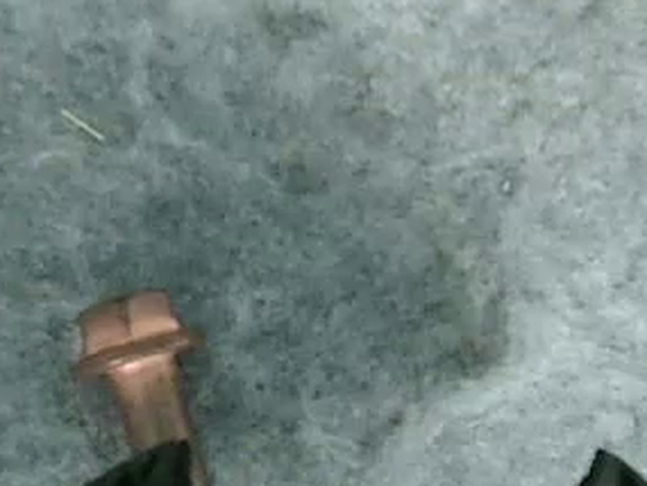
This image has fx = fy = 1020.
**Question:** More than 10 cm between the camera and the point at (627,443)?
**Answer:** yes

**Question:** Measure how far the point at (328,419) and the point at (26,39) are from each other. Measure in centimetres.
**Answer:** 7.7

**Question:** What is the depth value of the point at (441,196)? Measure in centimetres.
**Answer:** 16.8

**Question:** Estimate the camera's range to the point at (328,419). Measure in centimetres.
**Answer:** 15.8

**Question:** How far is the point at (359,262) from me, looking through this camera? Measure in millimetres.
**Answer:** 164

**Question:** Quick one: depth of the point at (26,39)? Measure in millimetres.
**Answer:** 164

